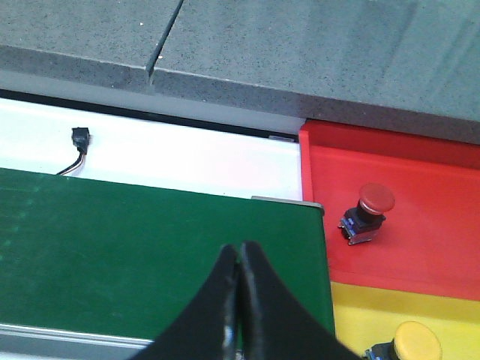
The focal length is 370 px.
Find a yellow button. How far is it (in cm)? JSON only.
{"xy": [415, 341], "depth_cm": 30.1}
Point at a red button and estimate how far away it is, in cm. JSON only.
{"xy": [377, 200], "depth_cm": 39.6}
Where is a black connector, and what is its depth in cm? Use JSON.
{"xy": [80, 134], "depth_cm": 49.2}
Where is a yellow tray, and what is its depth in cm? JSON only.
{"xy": [369, 313], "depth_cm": 38.8}
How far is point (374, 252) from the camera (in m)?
0.44
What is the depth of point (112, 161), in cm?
48.9
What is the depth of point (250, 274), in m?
0.09
